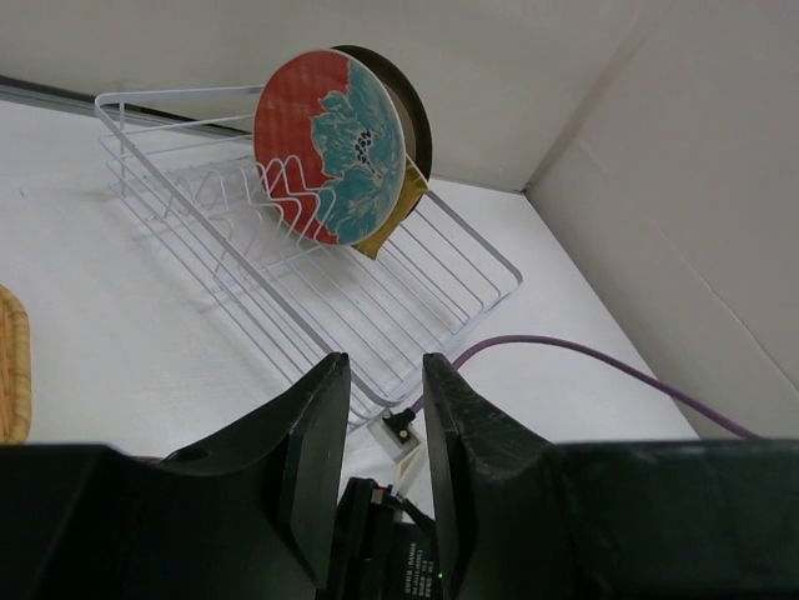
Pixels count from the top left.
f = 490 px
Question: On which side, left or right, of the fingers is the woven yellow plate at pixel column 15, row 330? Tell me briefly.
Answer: Confirmed: left.

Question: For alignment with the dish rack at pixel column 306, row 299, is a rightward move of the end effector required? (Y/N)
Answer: N.

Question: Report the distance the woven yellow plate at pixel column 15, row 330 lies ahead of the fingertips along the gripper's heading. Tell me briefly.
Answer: 13.7 centimeters along the approach axis.

